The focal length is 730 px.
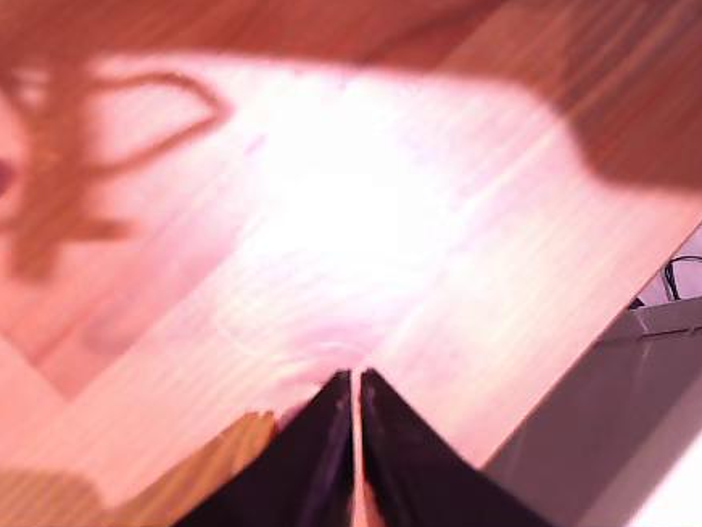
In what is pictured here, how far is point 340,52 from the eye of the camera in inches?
7.75

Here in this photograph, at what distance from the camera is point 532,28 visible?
21.0 cm

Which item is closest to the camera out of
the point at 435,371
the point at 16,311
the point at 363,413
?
the point at 363,413

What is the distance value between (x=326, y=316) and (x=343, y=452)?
0.267 feet

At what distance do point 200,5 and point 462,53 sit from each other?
0.074 m

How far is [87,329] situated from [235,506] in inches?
4.09

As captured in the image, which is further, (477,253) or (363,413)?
(477,253)

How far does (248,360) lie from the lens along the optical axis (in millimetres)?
184

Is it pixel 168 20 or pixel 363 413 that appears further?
pixel 168 20

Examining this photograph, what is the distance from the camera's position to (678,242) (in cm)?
21.3

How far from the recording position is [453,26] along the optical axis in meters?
0.205

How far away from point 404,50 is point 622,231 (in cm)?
8.0

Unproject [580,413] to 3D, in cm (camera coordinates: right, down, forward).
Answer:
(6.5, 4.2, 21.1)

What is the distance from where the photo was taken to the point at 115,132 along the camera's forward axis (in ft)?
0.598

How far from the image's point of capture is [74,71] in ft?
0.595

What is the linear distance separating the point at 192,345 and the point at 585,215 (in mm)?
114

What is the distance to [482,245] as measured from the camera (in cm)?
20.0

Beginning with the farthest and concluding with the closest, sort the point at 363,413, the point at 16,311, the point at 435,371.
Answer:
the point at 435,371
the point at 16,311
the point at 363,413

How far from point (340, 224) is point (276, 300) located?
2.6 centimetres

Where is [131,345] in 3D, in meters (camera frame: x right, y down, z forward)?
(-0.054, 0.020, 0.178)

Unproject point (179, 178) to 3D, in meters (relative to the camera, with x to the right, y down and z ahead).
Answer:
(-0.044, -0.022, 0.185)

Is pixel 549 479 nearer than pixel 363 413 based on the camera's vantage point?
No

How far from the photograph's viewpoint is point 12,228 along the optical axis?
175 millimetres
